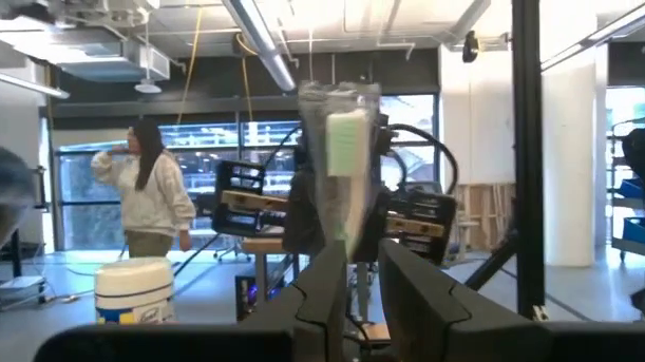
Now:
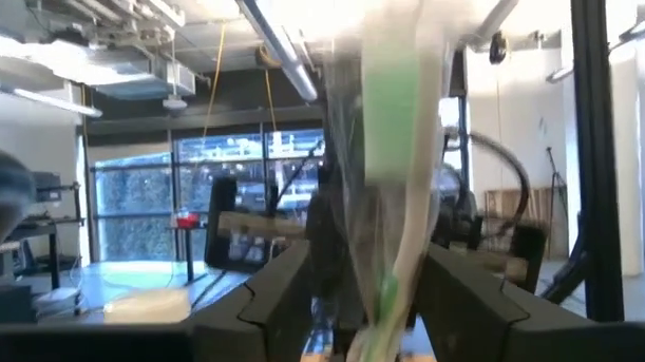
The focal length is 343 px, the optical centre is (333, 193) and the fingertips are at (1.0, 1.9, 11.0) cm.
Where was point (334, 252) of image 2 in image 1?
[309, 220]
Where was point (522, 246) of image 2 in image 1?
[441, 216]
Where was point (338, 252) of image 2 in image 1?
[312, 219]
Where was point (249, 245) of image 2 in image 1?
[243, 215]
